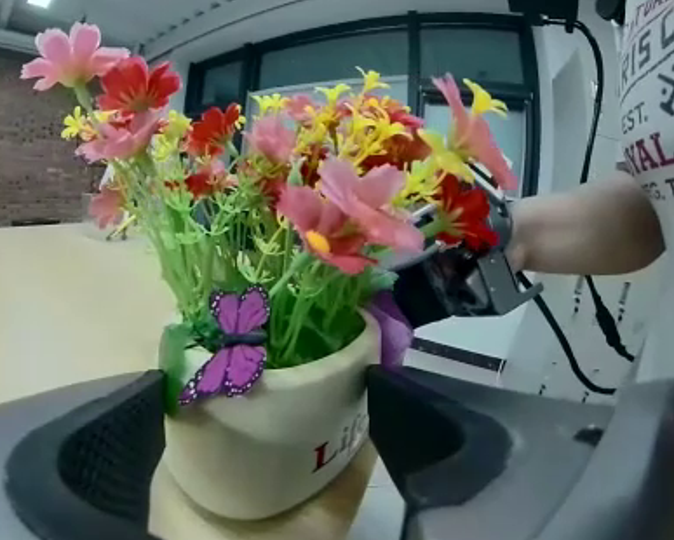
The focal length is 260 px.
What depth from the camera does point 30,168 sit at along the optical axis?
1567 millimetres

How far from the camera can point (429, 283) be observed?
23.8 centimetres

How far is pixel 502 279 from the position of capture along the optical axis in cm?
21.4

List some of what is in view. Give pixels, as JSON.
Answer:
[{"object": "cream flower pot", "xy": [270, 432]}]

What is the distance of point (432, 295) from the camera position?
24.1 cm

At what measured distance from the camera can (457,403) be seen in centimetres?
7.7

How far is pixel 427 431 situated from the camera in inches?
3.11

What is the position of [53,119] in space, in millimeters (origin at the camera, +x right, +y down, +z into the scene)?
(-3221, -1769, 1626)

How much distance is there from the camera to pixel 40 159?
1.650 metres

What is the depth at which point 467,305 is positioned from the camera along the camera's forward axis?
0.753ft
